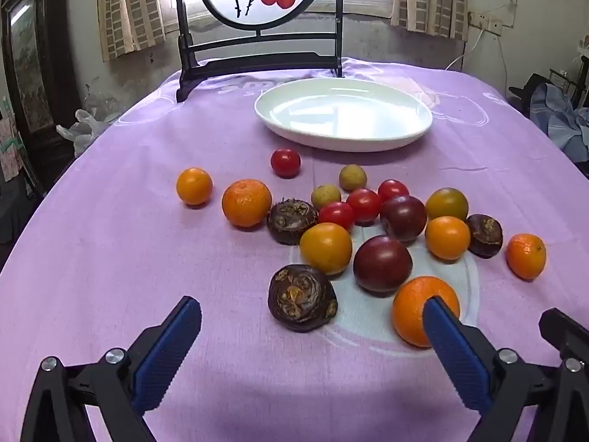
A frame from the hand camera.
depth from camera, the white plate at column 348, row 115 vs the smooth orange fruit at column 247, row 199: farther
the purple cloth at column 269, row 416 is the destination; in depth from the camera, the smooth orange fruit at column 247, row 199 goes closer
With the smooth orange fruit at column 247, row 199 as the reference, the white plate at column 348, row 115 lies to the right in the picture.
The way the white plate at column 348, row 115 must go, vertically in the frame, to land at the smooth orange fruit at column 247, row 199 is down.
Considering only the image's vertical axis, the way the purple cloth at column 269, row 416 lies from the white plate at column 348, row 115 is down.
